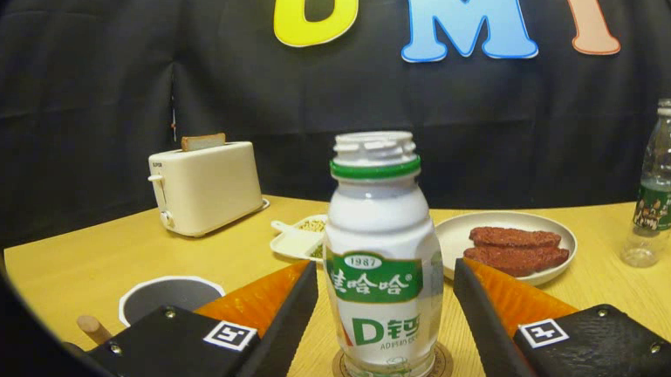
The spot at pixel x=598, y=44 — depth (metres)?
I'd estimate 0.405 m.
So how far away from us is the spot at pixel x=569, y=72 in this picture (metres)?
Looks like 0.475 m.
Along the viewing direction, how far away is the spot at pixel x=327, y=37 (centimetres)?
It's roughly 71.5 cm from the lens.
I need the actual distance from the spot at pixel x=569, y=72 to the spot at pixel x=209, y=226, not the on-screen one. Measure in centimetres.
Somewhere around 91.5 cm.
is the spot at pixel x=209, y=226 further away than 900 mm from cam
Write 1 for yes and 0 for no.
0
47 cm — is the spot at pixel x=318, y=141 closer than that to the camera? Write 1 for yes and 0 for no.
0
